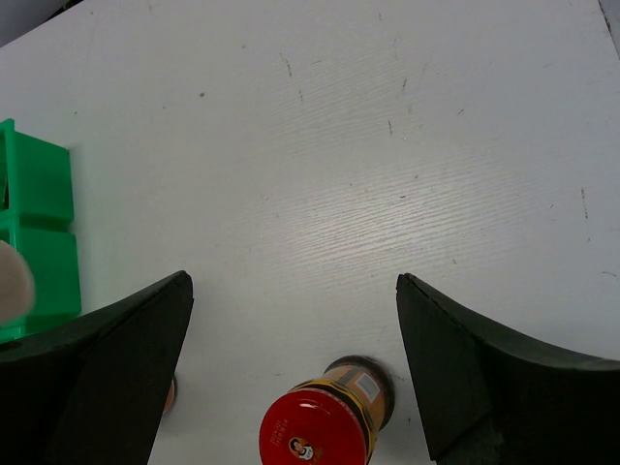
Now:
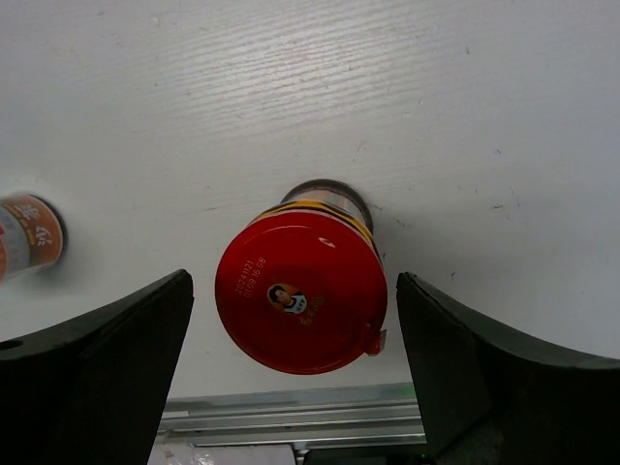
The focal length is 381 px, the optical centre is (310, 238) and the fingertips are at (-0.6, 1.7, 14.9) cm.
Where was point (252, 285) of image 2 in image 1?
[280, 437]
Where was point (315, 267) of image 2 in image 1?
[318, 427]
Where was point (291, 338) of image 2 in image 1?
out of view
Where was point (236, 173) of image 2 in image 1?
[295, 348]
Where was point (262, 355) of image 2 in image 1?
out of view
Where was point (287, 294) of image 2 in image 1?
[300, 445]
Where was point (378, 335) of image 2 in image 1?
out of view
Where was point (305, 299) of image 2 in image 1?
[312, 450]
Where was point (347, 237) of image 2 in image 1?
[340, 410]
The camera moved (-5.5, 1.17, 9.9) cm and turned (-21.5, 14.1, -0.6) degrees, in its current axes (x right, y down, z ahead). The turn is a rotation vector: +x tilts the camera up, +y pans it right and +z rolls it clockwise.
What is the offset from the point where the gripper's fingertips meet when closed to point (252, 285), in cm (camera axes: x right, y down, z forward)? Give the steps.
Match in image 1: (280, 437)
Lens distortion: small
Corrected for the turn = (280, 437) rotated by (21.5, -14.1, 0.6) degrees = (189, 282)
Disparity in x = 189 − 252 = -63 px
Pixels from centre = 189 − 310 = -121 px
Depth = (focal length × move right − pixels from centre × move ahead) ÷ disparity = (381 × (-5.5) − (-121) × 9.9) ÷ (-63) = (-2095.5 − (-1197.9)) ÷ (-63) = -897.6 ÷ (-63) = 14.2 cm
Right of the camera = (x − centre x) × depth ÷ focal length = (252 − 310) × 14.2 ÷ 381 = -2.2 cm
Down from the camera = (y − centre y) × depth ÷ focal length = (285 − 238) × 14.2 ÷ 381 = 1.8 cm
Offset = (right, down, depth) − fingertips = (-2.2, 1.8, 14.2) − (-0.6, 1.7, 14.9) = (-1.6, 0.1, -0.7) cm
If I closed now, would that point be between the fingertips? yes
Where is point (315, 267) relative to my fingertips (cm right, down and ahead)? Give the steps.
Match in image 1: (318, 427)
Lens distortion: small
Corrected for the turn = (318, 427) rotated by (21.5, -14.1, 0.6) degrees = (225, 272)
Disparity in x = 225 − 315 = -90 px
Pixels from centre = 225 − 310 = -85 px
Depth = (focal length × move right − pixels from centre × move ahead) ÷ disparity = (381 × (-5.5) − (-85) × 9.9) ÷ (-90) = (-2095.5 − (-841.5)) ÷ (-90) = -1254 ÷ (-90) = 13.9 cm
Right of the camera = (x − centre x) × depth ÷ focal length = (315 − 310) × 13.9 ÷ 381 = 0.2 cm
Down from the camera = (y − centre y) × depth ÷ focal length = (267 − 238) × 13.9 ÷ 381 = 1.1 cm
Offset = (right, down, depth) − fingertips = (0.2, 1.1, 13.9) − (-0.6, 1.7, 14.9) = (0.8, -0.6, -1.0) cm
If I closed now, would that point be between the fingertips? maybe
